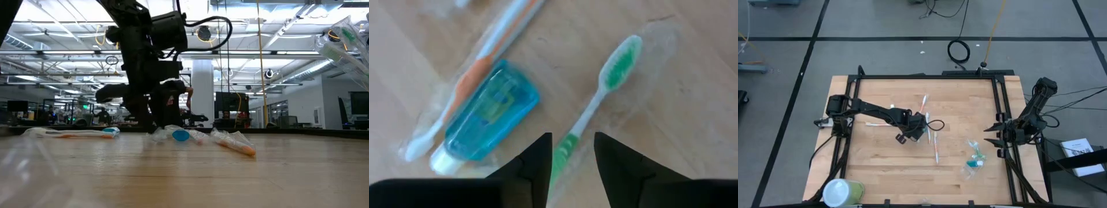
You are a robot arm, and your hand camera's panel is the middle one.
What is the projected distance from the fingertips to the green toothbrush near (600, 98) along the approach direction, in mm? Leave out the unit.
18
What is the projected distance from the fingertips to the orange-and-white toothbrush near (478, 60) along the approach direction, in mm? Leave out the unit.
38
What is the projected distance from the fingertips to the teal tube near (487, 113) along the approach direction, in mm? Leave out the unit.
20
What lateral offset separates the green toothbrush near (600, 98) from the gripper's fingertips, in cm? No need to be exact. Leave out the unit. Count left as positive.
-2
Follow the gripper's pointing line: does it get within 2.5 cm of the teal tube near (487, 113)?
No
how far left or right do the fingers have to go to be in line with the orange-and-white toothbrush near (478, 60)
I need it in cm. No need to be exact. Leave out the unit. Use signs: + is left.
6
